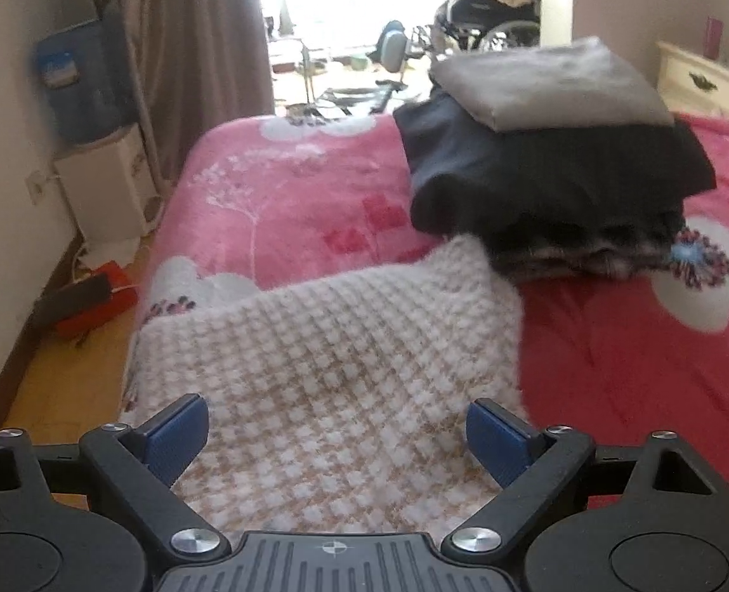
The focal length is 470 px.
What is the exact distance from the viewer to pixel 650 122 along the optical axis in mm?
347

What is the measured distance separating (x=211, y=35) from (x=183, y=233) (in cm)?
107.8

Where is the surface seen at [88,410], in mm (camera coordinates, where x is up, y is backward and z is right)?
(-252, -886, -598)

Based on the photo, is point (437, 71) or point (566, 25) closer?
point (437, 71)

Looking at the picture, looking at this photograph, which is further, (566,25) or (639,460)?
(566,25)

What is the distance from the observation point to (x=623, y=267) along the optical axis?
39.7 centimetres

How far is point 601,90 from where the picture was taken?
13.73 inches

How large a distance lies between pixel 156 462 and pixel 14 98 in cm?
134.7

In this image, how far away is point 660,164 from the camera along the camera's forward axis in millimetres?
345

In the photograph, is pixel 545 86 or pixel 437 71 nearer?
pixel 545 86

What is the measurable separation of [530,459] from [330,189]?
0.476m

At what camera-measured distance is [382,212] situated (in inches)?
19.97

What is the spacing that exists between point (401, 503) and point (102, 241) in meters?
1.483

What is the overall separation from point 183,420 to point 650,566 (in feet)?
0.385

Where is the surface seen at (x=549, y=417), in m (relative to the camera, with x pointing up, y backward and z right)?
(-0.082, -0.298, 0.127)

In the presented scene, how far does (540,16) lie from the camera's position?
5.447 feet

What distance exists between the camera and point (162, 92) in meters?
1.354

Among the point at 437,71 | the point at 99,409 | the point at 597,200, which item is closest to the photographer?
the point at 597,200

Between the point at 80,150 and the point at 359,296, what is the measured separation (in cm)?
130.0

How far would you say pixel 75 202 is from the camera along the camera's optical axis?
126.1 centimetres

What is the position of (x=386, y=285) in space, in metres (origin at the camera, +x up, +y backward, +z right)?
(0.007, -0.295, 0.013)

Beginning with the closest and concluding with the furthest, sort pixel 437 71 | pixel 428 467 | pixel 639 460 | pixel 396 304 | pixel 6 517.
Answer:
pixel 6 517
pixel 639 460
pixel 428 467
pixel 396 304
pixel 437 71

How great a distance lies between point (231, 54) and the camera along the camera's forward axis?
1315mm
